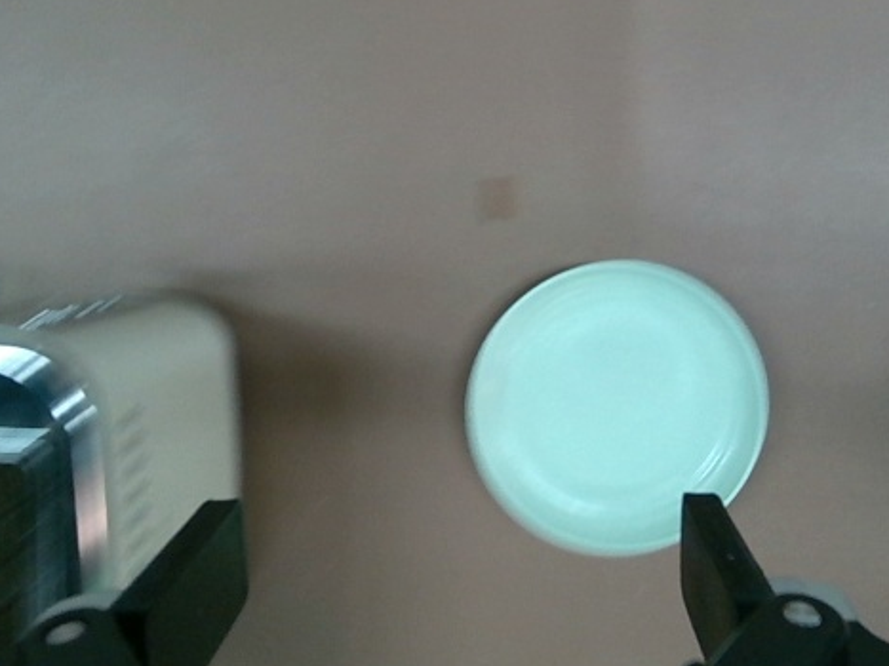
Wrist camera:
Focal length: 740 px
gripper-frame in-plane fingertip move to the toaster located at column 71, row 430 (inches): left 7.8, down 1.8
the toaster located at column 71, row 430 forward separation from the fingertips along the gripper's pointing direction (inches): 6.8
